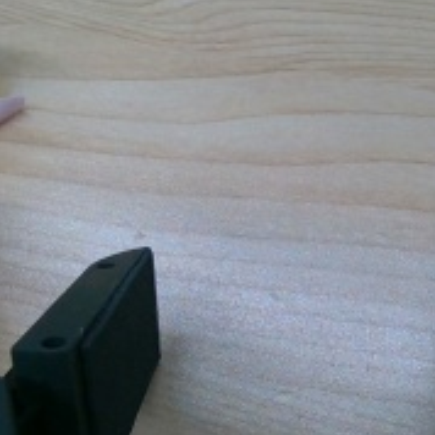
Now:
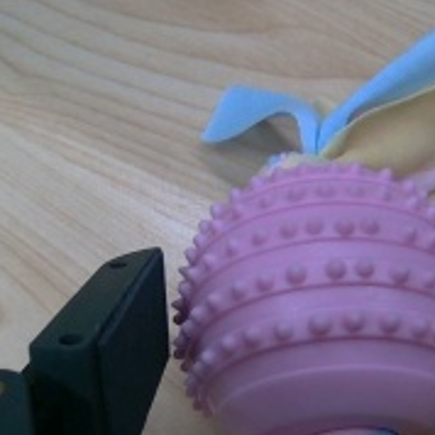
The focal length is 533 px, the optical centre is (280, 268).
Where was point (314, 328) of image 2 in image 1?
out of view
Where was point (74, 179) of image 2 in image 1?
out of view
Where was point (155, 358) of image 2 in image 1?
on the gripper
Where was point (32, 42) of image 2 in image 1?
out of view
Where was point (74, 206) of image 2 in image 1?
out of view
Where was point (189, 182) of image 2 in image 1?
out of view
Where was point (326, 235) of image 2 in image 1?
out of view
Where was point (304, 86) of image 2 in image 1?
out of view
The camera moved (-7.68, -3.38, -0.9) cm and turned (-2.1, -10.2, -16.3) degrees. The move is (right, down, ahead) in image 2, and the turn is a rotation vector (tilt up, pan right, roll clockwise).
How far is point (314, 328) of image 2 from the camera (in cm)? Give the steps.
Same point in image 1: out of view, so can't triangulate
Depth ≈ 7.1 cm
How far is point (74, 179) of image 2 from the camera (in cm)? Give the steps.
Same point in image 1: out of view, so can't triangulate
Depth ≈ 15.5 cm
